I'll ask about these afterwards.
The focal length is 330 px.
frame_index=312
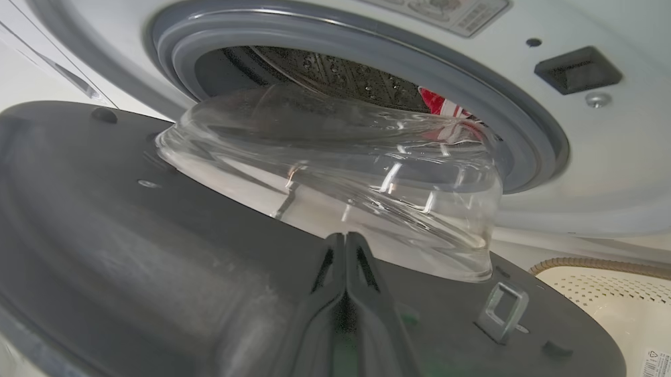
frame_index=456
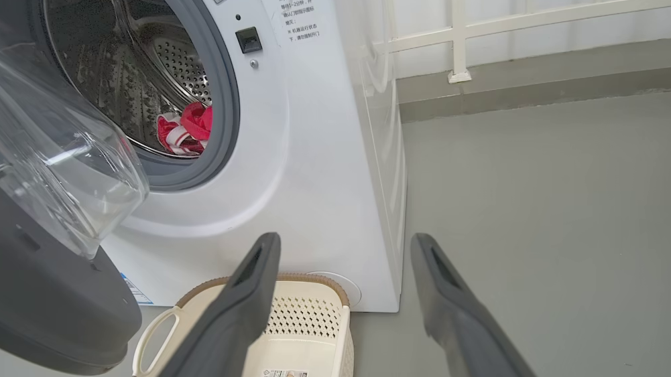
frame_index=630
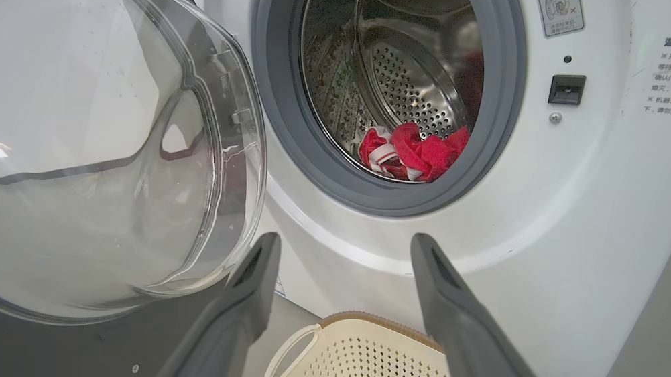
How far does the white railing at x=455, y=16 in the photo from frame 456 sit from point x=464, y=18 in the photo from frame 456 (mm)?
My estimate is 28 mm.
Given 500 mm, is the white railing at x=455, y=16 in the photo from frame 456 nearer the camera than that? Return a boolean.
False
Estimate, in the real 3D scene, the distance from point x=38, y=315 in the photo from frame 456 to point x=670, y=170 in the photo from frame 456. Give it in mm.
Roughly 1011 mm.
